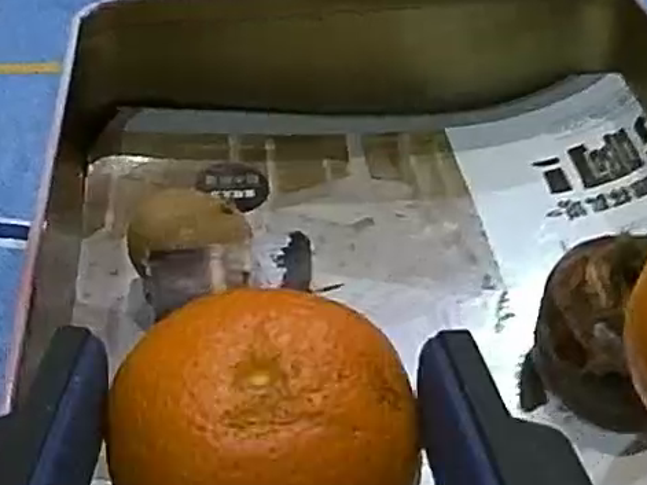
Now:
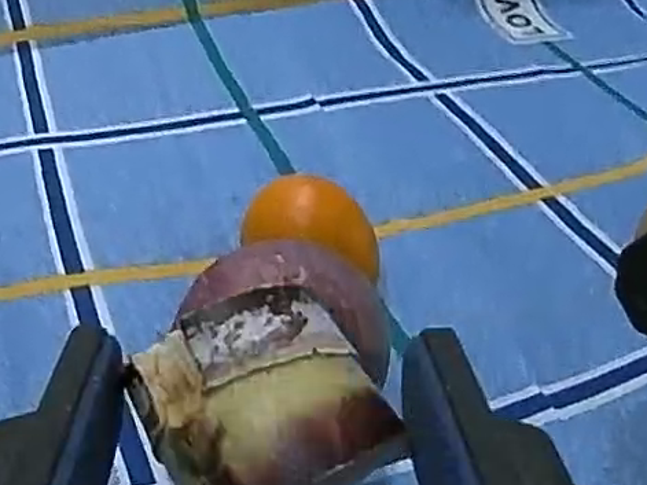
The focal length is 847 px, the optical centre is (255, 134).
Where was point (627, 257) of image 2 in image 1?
moved
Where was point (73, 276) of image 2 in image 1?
out of view
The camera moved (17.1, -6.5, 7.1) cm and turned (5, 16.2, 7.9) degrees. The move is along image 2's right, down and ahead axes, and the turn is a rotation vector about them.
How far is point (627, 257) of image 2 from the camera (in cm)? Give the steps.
Same point in image 1: it moved, so can't triangulate
Depth by eye ≈ 13.2 cm
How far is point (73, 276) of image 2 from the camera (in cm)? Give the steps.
Same point in image 1: out of view, so can't triangulate
Depth by eye ≈ 23.9 cm
